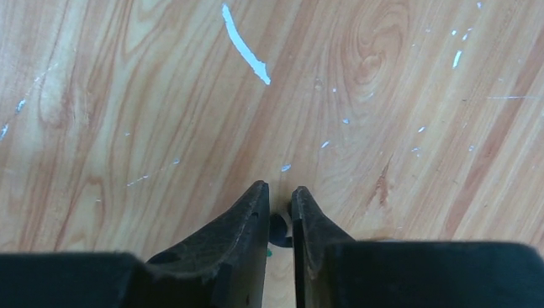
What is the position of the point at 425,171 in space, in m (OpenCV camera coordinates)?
(0.084, 0.009, 0.191)

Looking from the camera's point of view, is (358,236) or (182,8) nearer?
(182,8)

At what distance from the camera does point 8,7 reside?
11.2 centimetres

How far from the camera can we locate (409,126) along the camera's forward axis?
17.7 cm

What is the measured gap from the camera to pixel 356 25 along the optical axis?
5.87 inches

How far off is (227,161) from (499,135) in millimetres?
158

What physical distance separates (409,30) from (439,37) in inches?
0.72

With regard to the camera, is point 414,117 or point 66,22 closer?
point 66,22

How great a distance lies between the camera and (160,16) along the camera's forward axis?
4.95 inches

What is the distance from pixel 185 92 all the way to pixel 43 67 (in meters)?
0.045

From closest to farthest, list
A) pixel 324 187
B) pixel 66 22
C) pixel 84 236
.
pixel 66 22, pixel 84 236, pixel 324 187

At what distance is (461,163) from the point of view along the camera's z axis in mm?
198

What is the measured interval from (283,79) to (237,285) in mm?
92

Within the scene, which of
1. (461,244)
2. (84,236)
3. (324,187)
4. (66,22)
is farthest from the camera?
(324,187)

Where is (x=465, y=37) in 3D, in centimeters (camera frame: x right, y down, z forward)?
(9.4, -5.7, 16.9)

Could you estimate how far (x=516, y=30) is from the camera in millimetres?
178

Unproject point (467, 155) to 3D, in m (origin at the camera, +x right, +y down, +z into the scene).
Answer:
(0.110, 0.001, 0.197)

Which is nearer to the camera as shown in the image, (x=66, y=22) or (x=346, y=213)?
(x=66, y=22)

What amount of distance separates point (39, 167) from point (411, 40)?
0.519 feet

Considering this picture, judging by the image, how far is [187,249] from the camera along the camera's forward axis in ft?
0.275

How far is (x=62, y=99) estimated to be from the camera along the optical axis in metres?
0.126

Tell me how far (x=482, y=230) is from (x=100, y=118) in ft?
0.741

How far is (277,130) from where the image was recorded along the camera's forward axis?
155mm
